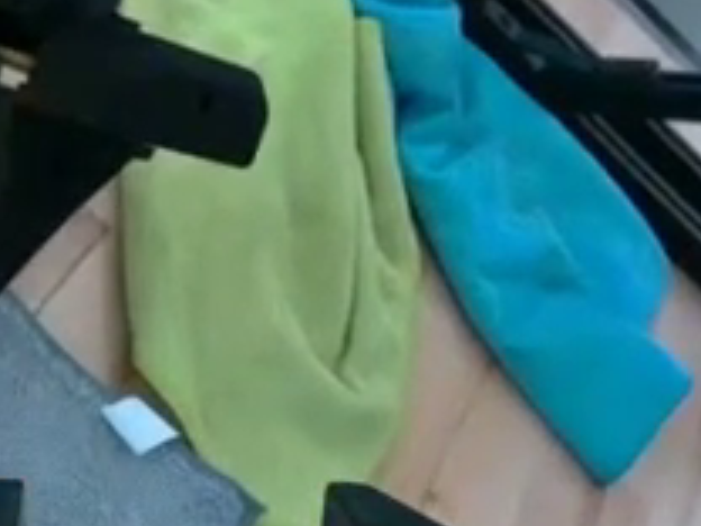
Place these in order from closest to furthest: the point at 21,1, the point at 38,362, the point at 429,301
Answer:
the point at 21,1 → the point at 38,362 → the point at 429,301

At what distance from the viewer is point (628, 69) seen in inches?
26.10

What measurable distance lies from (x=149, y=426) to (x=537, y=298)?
23.7 cm

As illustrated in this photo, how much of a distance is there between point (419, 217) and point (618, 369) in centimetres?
11.6

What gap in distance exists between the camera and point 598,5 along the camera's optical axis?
77.9 centimetres

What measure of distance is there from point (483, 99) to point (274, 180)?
16.9 cm

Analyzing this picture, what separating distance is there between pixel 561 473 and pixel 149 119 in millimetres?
324

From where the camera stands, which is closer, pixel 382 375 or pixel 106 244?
pixel 106 244

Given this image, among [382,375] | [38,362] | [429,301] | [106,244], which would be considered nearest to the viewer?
[38,362]

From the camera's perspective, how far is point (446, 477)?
0.50 metres

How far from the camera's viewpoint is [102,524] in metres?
0.37

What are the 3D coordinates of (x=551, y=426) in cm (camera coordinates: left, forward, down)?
(-9.2, 55.6, 7.9)

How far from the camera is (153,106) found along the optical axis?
29.6cm

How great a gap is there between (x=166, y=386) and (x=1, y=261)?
0.291 ft

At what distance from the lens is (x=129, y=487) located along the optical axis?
382 mm

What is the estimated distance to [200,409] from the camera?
415 millimetres

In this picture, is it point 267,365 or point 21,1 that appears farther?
point 267,365

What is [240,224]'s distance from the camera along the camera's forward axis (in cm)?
47.4

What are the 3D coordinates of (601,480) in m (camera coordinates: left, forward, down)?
(-0.115, 0.558, 0.105)

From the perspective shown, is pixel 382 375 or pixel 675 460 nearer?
pixel 382 375

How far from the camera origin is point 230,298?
452 mm

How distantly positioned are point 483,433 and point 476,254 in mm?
88

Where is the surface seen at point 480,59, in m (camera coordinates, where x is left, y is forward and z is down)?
(-0.066, 0.639, -0.110)
